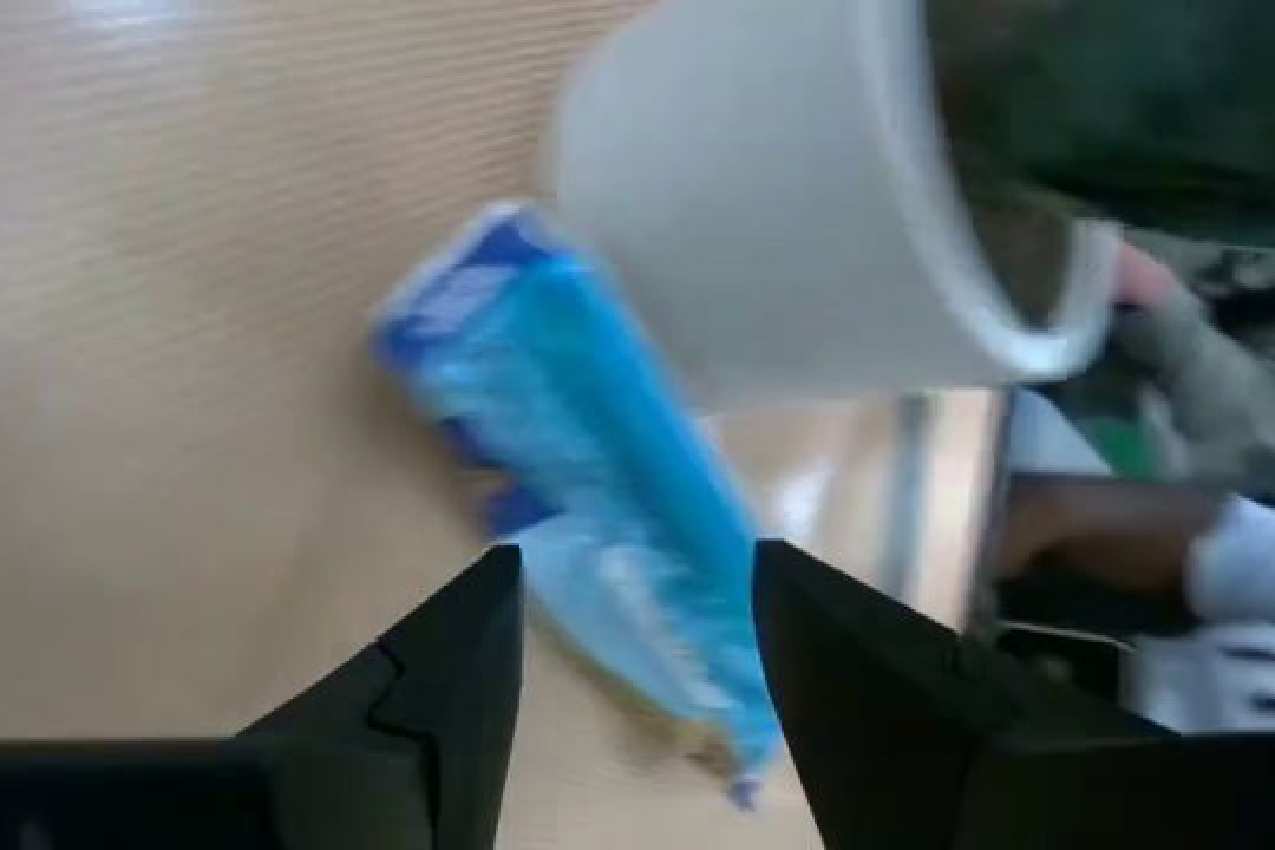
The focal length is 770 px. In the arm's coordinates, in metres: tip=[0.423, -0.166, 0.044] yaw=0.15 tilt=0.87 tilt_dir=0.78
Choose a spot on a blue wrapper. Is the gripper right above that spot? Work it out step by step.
Blue wrapper: pixel (513, 345)
Spot straight below the gripper: (463, 559)
Offset right in the picture ≈ -0.010 m (as if seen from straight overhead; perspective puts the point's pixel right of the landing spot)
Offset up in the picture ≈ 0.034 m
Picture right, in the arm's axes = (cos(yaw), sin(yaw)) = (cos(0.15), sin(0.15)) = (0.989, 0.149)
Picture up, in the arm's axes = (-sin(yaw), cos(yaw)) = (-0.149, 0.989)
Move = offset right * picture right + offset up * picture up = -0.010 * (0.989, 0.149) + 0.034 * (-0.149, 0.989) = (-0.015, 0.032) m
Target = tip + move = (0.423, -0.166) + (-0.015, 0.032) = (0.408, -0.134) m
Length of the move = sqrt((-0.015)^2 + 0.032^2) = 0.035 m
Lined up (within 0.02 m)? 0.035 >= 0.02, so no
